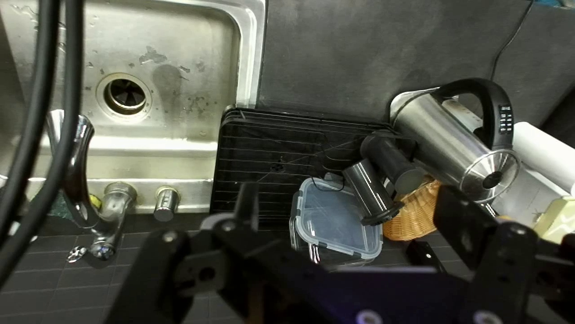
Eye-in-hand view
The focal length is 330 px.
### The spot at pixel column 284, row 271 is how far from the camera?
9 cm

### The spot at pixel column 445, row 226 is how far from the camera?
15 cm

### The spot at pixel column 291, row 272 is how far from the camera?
9 cm

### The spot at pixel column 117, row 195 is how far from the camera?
65 cm

